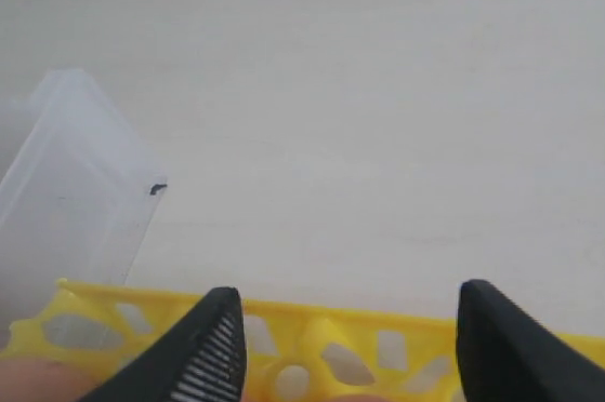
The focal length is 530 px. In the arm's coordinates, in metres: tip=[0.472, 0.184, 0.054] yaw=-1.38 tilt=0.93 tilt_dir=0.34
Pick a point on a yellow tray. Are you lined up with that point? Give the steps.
Yellow tray: at (312, 354)
Where the gripper would land if lowered straight down: (376, 377)
Error right in the picture ~ -0.017 m
Error up in the picture ~ 0.004 m
Picture right, in the arm's axes = (cos(yaw), sin(yaw)) = (cos(-1.38), sin(-1.38)) = (0.190, -0.982)
Picture up, in the arm's axes = (-sin(yaw), cos(yaw)) = (0.982, 0.190)
Move = error right * picture right + error up * picture up = -0.017 * (0.190, -0.982) + 0.004 * (0.982, 0.190) = (0.001, 0.017) m
Goal = tip + move = (0.472, 0.184) + (0.001, 0.017) = (0.473, 0.201) m
Length of the move = sqrt(0.001**2 + 0.017**2) = 0.017 m
Lined up (within 0.02 m)? 0.017 < 0.02, so yes
